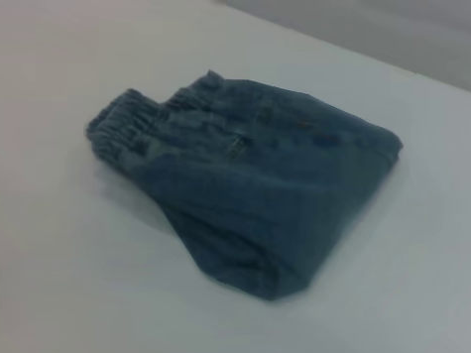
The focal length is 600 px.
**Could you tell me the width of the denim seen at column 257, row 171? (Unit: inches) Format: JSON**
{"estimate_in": 9.1}

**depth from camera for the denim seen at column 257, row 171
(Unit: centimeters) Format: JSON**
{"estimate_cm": 57.8}

